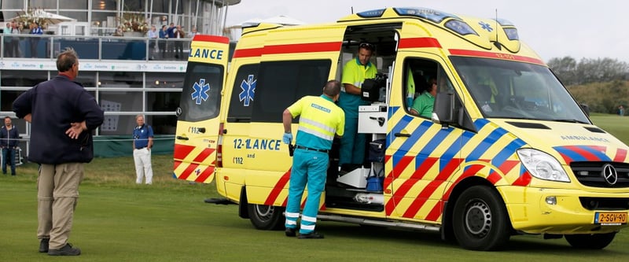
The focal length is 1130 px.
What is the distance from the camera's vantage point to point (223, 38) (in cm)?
1828

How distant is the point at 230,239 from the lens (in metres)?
12.5

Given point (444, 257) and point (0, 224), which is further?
point (0, 224)

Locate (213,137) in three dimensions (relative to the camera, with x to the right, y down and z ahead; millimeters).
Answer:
(-1607, 100, 17984)

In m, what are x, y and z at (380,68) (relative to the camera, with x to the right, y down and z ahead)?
(0.85, -0.80, 14.55)

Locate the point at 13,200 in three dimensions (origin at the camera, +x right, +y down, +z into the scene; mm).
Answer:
(-5200, 1196, 19547)

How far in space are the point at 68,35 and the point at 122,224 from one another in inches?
1021

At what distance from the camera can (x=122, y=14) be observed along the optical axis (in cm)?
4522

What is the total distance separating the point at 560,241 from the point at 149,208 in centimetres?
698

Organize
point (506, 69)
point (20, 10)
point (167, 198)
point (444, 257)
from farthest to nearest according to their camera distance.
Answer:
point (20, 10) → point (167, 198) → point (506, 69) → point (444, 257)

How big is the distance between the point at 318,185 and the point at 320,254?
214 cm

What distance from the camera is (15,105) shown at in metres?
10.3

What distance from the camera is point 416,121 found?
41.1 ft

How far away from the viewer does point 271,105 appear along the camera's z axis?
47.7 feet

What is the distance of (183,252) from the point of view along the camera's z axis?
34.9ft

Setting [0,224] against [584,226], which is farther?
[0,224]

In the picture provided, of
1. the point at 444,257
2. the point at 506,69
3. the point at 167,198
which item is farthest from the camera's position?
the point at 167,198

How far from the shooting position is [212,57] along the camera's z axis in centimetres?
1842

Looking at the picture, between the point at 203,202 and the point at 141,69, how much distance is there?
20009mm

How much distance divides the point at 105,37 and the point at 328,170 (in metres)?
26.9

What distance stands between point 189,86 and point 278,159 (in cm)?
511

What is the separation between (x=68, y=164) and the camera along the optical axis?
396 inches

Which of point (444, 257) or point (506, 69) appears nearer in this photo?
point (444, 257)
